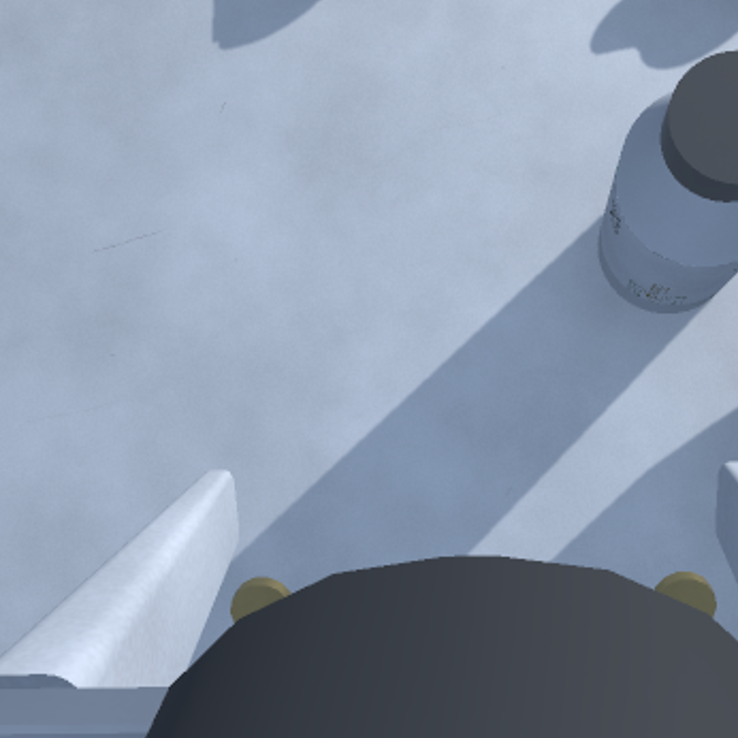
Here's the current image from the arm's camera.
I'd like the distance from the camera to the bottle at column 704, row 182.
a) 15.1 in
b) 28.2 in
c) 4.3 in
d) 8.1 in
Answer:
d) 8.1 in
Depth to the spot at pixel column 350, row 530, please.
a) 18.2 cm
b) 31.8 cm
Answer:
b) 31.8 cm
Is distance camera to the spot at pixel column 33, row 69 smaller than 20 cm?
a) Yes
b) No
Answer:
b) No
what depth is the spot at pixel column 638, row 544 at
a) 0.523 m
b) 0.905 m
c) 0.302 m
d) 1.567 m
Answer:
c) 0.302 m
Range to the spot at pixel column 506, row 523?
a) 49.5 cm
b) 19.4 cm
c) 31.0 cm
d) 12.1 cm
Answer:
c) 31.0 cm
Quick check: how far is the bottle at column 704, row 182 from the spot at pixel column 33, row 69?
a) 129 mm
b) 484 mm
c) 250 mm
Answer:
c) 250 mm
